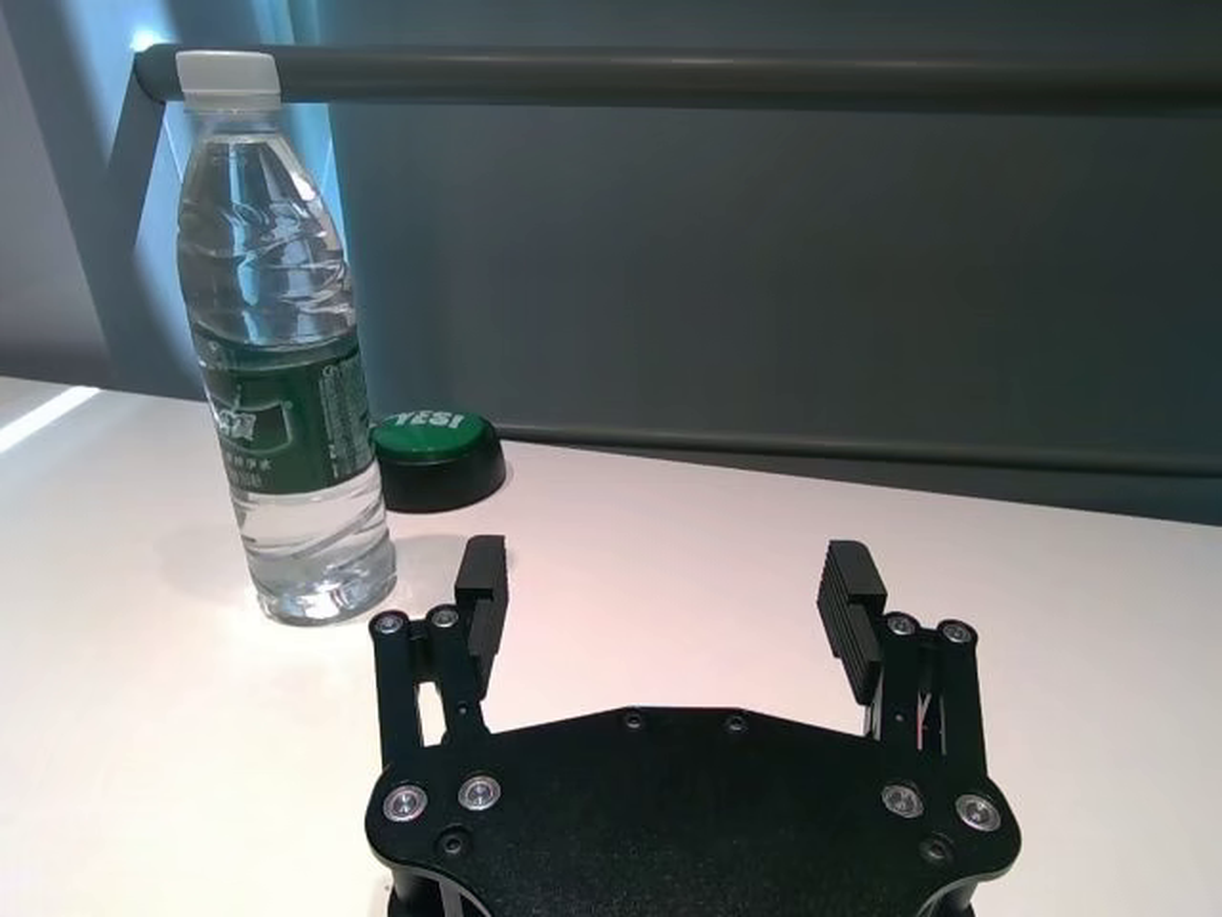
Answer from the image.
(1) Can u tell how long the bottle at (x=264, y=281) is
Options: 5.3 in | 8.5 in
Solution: 8.5 in
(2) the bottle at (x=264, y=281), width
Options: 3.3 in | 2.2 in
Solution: 2.2 in
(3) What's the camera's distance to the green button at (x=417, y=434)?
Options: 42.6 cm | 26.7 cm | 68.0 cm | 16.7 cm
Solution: 42.6 cm
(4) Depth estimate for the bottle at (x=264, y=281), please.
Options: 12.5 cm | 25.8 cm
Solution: 25.8 cm
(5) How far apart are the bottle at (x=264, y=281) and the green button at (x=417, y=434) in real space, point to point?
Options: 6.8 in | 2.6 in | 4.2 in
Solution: 6.8 in
